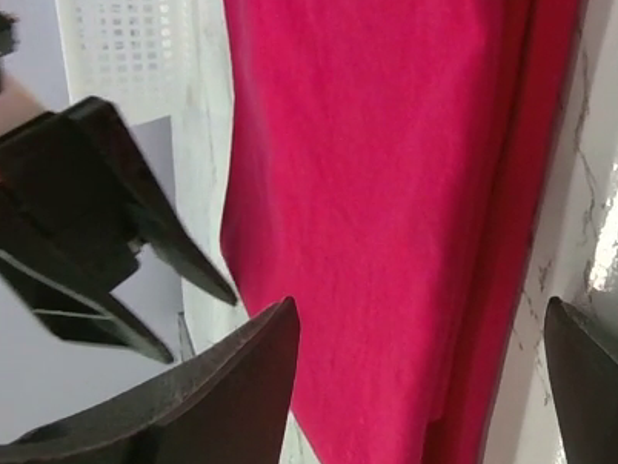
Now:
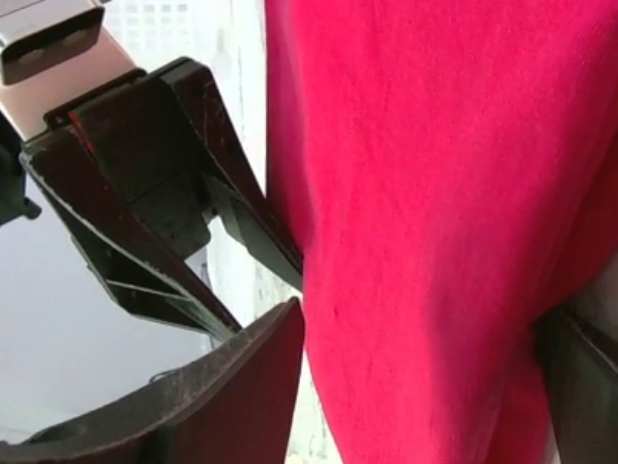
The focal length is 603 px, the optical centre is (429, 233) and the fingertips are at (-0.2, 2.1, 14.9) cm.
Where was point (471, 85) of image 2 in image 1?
[394, 112]
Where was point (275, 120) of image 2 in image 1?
[240, 157]
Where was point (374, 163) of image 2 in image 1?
[326, 184]
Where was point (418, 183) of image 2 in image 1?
[364, 195]
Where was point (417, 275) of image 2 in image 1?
[365, 271]
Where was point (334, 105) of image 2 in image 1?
[290, 138]
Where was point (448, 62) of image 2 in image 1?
[377, 93]
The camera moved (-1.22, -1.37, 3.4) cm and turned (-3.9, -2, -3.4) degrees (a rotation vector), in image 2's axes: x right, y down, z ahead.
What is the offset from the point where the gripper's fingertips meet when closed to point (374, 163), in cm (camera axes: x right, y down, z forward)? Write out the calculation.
Same point in image 1: (326, 184)
Lens distortion: small
With the camera's turn undone = (326, 184) rotated by (3.9, 2, 3.4) degrees = (351, 137)
Disparity in y = 137 − 163 = -26 px
Pixels from centre = 137 − 233 = -96 px
Depth = (focal length × move down − pixels from centre × move ahead) / disparity = (603 × (-1.37) − (-96) × 3.4) / (-26) = (-826.11 − (-326.4)) / (-26) = -499.71 / (-26) = 19.2 cm
Right of the camera = (x − centre x) × depth / focal length = (374 − 429) × 19.2 / 603 = -1.8 cm
Down from the camera = (y − centre y) × depth / focal length = (163 − 233) × 19.2 / 603 = -2.2 cm
From the fingertips = (right, down, depth) − fingertips = (-1.8, -2.2, 19.2) − (-0.2, 2.1, 14.9) = (-1.6, -4.3, 4.3) cm
Would the fingertips close on that exact spot? no
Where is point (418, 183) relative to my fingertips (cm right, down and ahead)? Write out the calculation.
Same point in image 1: (364, 195)
Lens distortion: small
With the camera's turn undone = (364, 195) rotated by (3.9, 2, 3.4) degrees = (388, 151)
Disparity in y = 151 − 183 = -32 px
Pixels from centre = 151 − 233 = -82 px
Depth = (focal length × move down − pixels from centre × move ahead) / disparity = (603 × (-1.37) − (-82) × 3.4) / (-32) = (-826.11 − (-278.8)) / (-32) = -547.31 / (-32) = 17.1 cm
Right of the camera = (x − centre x) × depth / focal length = (418 − 429) × 17.1 / 603 = -0.3 cm
Down from the camera = (y − centre y) × depth / focal length = (183 − 233) × 17.1 / 603 = -1.4 cm
From the fingertips = (right, down, depth) − fingertips = (-0.3, -1.4, 17.1) − (-0.2, 2.1, 14.9) = (-0.1, -3.5, 2.2) cm
Would the fingertips close on that exact spot? no
